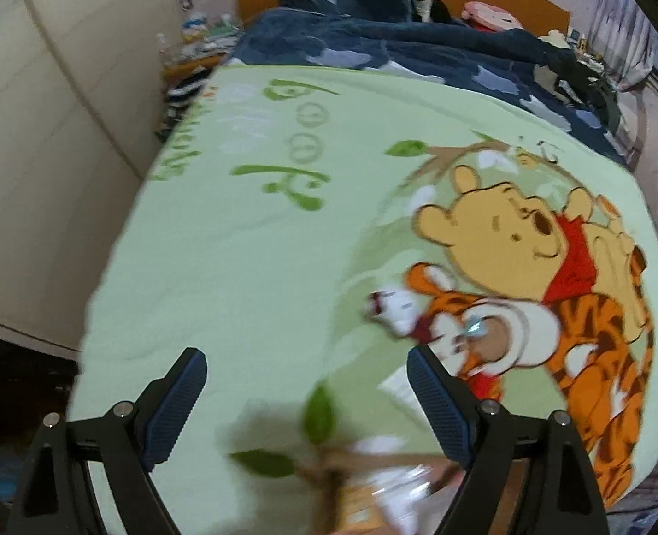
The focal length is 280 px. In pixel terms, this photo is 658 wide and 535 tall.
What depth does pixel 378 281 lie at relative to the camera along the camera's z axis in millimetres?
424

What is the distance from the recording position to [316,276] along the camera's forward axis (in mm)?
425

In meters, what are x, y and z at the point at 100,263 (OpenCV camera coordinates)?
(-0.954, -0.021, 0.906)

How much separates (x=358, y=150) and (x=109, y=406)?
664 mm

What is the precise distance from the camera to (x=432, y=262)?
437 mm

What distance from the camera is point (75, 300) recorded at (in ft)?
2.505

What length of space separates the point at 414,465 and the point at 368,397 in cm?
11.8

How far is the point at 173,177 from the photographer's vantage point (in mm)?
506

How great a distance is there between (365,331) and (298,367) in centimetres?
10.6

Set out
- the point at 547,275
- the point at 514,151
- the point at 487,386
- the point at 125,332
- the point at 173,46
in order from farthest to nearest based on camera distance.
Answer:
the point at 173,46 → the point at 514,151 → the point at 547,275 → the point at 125,332 → the point at 487,386

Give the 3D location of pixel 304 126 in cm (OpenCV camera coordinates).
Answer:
(-4.9, -30.7, 56.4)

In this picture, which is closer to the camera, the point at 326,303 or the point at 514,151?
the point at 326,303

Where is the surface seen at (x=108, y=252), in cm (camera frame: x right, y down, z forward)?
(-94.5, -7.1, 95.2)

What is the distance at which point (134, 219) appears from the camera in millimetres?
472

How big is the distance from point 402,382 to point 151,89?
1.531 m

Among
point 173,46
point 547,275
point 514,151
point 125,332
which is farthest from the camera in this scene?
point 173,46

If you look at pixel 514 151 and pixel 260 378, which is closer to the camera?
pixel 260 378

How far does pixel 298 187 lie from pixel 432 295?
291mm

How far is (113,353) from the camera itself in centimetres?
36.2

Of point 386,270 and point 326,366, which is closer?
point 326,366

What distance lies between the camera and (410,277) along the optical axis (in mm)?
428

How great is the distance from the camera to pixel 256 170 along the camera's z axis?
508 mm

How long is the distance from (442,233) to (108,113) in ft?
4.186
